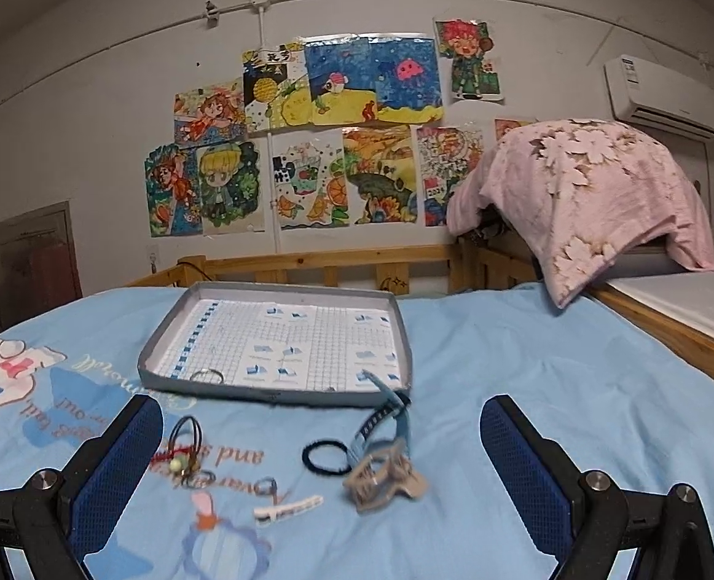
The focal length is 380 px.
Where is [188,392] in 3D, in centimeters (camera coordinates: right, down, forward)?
(-20.8, 12.9, 42.8)

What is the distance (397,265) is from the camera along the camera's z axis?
139.2cm

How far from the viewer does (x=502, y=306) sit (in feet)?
2.059

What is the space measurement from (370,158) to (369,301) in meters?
0.859

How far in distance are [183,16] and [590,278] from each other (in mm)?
1746

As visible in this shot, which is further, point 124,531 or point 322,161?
point 322,161

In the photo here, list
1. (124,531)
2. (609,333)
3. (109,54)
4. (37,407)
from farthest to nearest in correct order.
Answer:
1. (109,54)
2. (609,333)
3. (37,407)
4. (124,531)

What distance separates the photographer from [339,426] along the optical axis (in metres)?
0.400

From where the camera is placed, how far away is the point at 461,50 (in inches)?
48.97

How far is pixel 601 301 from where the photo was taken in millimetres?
577

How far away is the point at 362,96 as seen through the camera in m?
1.295

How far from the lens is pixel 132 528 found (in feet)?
0.687

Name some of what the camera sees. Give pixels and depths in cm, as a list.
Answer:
- wooden bed rail [316, 264]: 138.6 cm
- light-blue cartoon-print bedspread [531, 368]: 43.1 cm

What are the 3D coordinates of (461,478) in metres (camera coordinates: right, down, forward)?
(0.085, 0.147, 0.263)

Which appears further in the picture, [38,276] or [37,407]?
[38,276]

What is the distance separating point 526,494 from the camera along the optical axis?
0.248 ft

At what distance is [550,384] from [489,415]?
1.128ft

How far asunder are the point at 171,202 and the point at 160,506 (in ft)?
4.583
